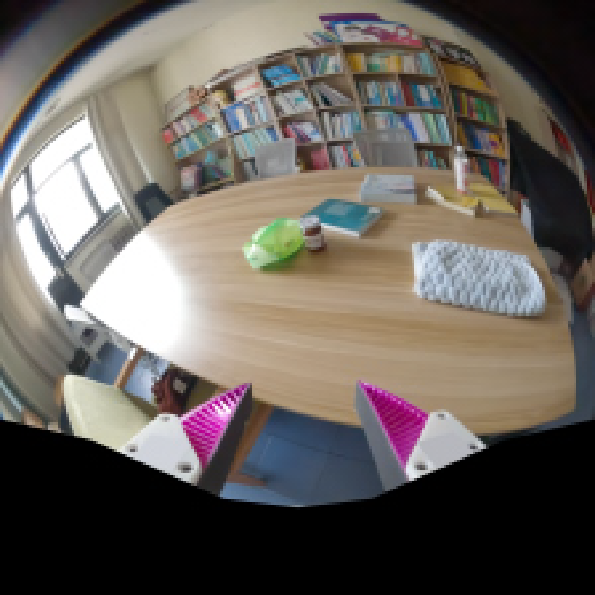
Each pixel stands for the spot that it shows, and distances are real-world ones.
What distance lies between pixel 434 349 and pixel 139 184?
3.023 metres

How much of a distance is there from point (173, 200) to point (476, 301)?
3.176m

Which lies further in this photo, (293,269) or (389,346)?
(293,269)

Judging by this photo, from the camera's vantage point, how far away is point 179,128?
2.032 m

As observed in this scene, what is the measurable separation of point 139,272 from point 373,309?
43.15 inches

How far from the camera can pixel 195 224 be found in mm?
1156

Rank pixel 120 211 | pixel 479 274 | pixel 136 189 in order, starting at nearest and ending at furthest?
1. pixel 479 274
2. pixel 120 211
3. pixel 136 189

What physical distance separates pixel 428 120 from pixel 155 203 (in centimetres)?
293.5

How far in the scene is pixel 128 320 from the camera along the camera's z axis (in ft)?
2.281

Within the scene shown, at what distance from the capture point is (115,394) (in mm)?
562

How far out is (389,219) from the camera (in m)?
0.678

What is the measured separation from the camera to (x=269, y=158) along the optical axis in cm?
200.9

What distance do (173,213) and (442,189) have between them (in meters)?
1.778

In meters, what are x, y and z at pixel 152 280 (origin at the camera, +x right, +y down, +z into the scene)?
(-0.616, -0.072, 0.846)

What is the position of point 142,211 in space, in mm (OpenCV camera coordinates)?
(-1726, -951, 2009)

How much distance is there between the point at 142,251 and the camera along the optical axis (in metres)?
1.199

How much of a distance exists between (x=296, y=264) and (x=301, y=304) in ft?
0.504

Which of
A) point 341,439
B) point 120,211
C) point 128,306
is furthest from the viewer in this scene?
point 120,211

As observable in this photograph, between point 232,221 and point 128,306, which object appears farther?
point 232,221

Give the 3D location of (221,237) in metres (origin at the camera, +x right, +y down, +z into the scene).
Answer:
(-0.315, -0.245, 0.905)

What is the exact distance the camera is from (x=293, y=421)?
39.56 inches

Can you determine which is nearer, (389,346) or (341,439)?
(389,346)

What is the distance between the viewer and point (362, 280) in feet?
1.721
